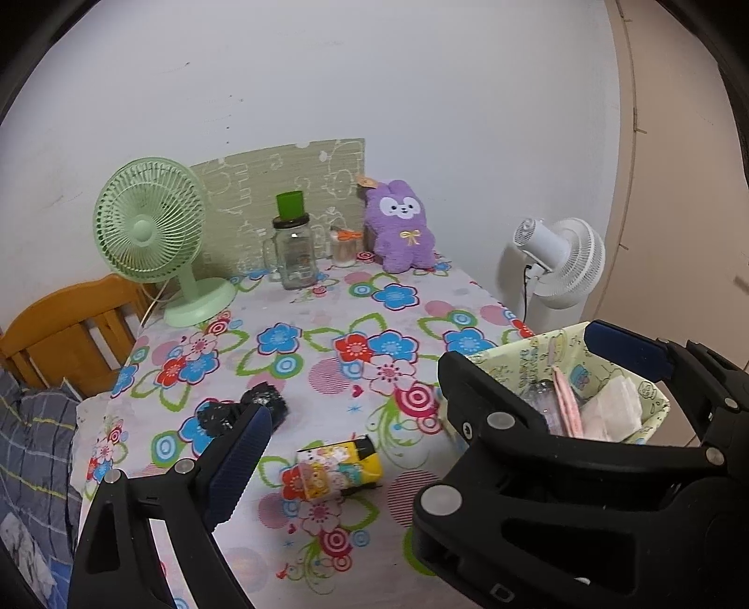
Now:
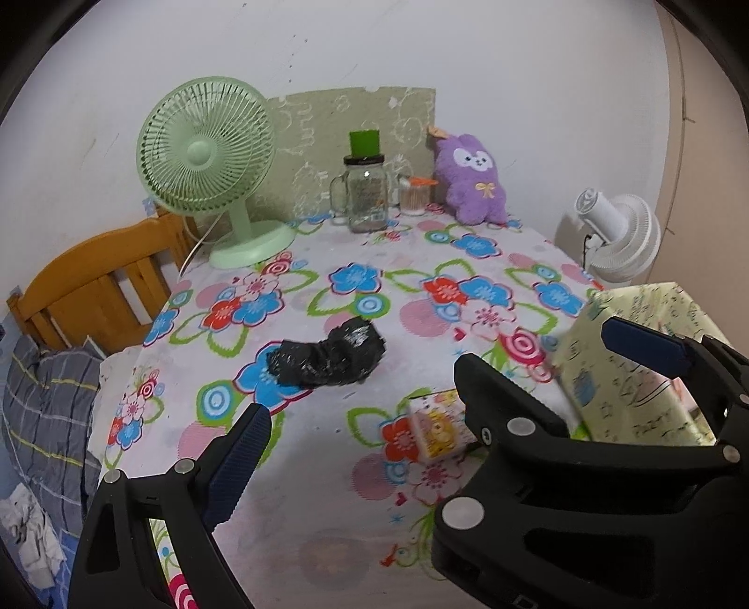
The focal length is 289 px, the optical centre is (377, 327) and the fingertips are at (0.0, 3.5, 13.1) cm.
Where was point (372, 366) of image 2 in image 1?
[277, 422]
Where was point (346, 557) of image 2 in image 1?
[252, 569]
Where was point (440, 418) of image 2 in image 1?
[319, 468]
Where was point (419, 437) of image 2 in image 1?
[303, 482]
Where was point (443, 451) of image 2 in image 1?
[319, 494]
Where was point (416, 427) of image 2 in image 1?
[301, 474]
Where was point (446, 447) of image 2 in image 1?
[321, 492]
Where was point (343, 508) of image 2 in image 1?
[251, 533]
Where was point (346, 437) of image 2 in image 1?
[255, 479]
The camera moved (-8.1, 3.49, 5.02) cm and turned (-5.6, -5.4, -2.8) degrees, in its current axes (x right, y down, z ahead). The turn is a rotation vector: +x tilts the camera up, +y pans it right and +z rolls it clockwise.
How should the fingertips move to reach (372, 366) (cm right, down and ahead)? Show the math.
In image 1: (277, 422)
Lens distortion: too large to triangulate
Estimated depth ≈ 25.3 cm
Right of the camera = (x − centre x) × depth ÷ focal length = (372 − 377) × 25.3 ÷ 289 = -0.4 cm
Down from the camera = (y − centre y) × depth ÷ focal length = (366 − 327) × 25.3 ÷ 289 = 3.4 cm
From the fingertips = (right, down, depth) − fingertips = (-0.4, 3.4, 25.3) − (0.0, 3.5, 13.1) = (-0.4, -0.1, 12.2) cm
Between the fingers? no
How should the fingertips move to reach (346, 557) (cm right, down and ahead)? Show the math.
In image 1: (252, 569)
Lens distortion: too large to triangulate
Estimated depth ≈ 14.6 cm
Right of the camera ≈ -2.1 cm
Down from the camera ≈ 15.3 cm
From the fingertips = (right, down, depth) − fingertips = (-2.1, 15.3, 14.6) − (0.0, 3.5, 13.1) = (-2.1, 11.8, 1.5) cm
Between the fingers? no
